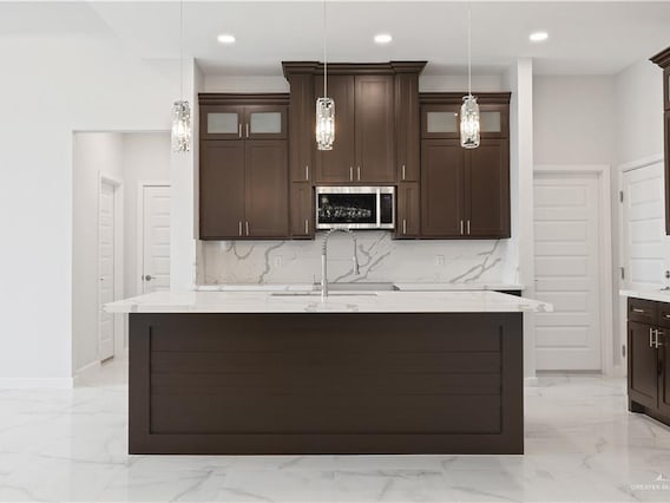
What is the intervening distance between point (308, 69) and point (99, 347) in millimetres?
3584

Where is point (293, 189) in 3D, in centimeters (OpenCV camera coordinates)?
(-39, -58, 578)

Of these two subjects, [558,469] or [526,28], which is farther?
[526,28]

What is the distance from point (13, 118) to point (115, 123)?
0.92 m

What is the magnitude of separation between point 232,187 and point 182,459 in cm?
296

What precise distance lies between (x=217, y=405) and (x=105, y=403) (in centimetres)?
184

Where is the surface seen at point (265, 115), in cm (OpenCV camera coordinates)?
(-66, -130, 586)

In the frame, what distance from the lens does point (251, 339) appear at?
3.54m

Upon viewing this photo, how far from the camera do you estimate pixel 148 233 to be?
7.17 metres

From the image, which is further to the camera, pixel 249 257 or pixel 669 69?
pixel 249 257

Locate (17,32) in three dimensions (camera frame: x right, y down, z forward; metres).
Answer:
(-2.83, -1.95, 5.42)

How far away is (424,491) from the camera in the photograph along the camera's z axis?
9.90 ft

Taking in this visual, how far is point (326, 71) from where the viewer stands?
571 cm

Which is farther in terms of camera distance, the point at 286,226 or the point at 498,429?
the point at 286,226

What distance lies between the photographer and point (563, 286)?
6.20 m

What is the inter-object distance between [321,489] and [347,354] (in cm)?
78

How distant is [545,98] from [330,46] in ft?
7.58

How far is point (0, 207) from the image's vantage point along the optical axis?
5.59 m

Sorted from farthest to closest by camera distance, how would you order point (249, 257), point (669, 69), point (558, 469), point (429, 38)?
1. point (249, 257)
2. point (429, 38)
3. point (669, 69)
4. point (558, 469)

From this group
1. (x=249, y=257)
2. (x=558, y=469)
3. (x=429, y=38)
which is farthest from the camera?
(x=249, y=257)

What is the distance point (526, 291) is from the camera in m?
5.63

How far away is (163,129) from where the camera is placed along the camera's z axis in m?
5.66

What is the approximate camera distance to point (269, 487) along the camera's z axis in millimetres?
3060
